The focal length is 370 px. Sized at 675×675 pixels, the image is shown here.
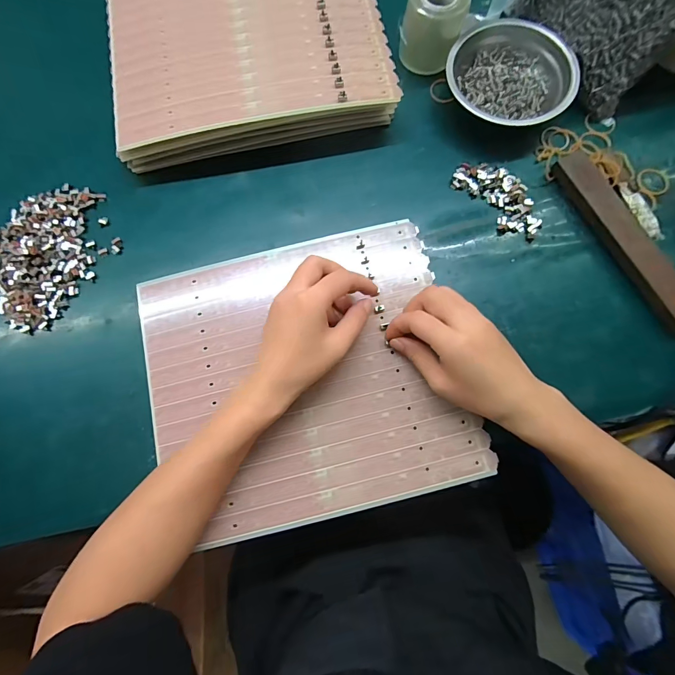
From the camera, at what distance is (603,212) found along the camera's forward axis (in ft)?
1.176

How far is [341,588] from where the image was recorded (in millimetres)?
382

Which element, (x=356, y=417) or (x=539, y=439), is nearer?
(x=539, y=439)

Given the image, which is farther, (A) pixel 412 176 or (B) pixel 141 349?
(A) pixel 412 176

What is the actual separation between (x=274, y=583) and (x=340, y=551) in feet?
0.253

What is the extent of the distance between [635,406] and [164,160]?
51.6cm

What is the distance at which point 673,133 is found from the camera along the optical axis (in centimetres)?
40.5

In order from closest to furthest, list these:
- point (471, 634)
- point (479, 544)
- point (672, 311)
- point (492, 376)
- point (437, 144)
point (492, 376), point (471, 634), point (672, 311), point (437, 144), point (479, 544)

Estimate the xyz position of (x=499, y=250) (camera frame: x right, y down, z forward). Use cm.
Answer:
(16.0, -8.7, 36.6)

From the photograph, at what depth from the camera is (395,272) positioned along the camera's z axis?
35.6 centimetres

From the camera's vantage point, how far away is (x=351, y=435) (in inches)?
12.87

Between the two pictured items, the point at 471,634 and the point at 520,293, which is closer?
the point at 471,634

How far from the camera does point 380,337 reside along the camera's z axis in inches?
13.48

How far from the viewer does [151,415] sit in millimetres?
336

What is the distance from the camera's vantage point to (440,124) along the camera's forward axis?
0.401 metres

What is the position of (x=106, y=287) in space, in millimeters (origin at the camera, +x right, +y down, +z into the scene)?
(-235, -52, 361)

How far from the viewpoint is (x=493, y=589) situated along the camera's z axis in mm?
407

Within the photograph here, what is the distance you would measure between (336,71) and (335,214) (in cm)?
13.9

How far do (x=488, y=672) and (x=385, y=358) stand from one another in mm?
225

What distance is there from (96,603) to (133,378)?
0.171 metres

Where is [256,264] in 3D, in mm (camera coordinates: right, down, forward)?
(-80, -73, 355)

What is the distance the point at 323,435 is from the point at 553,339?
0.229 meters

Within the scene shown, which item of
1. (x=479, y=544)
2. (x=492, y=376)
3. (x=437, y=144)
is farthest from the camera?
(x=479, y=544)
